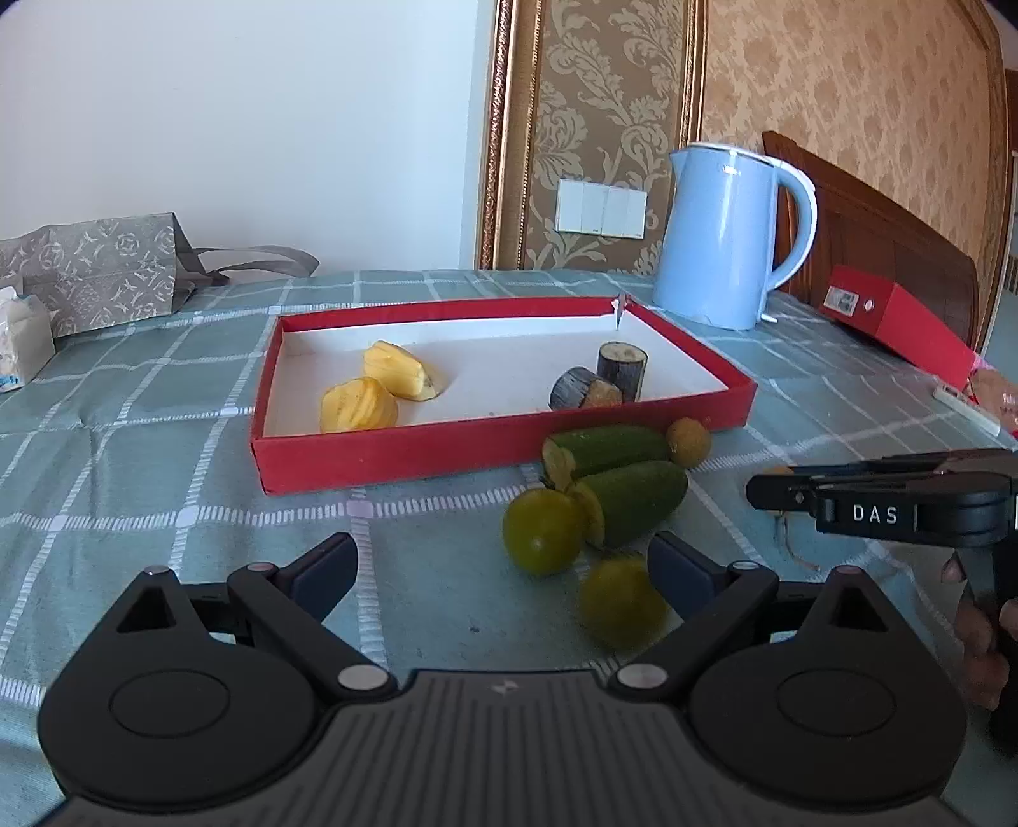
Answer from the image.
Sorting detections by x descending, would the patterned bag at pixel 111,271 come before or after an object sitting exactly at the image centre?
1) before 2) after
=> 2
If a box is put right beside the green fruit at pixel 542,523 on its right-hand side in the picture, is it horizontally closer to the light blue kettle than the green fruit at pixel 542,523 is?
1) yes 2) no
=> 1
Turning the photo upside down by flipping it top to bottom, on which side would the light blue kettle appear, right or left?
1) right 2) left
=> 1
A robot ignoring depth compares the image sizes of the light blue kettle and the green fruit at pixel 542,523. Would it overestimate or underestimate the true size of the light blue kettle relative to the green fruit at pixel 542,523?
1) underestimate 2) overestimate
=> 1
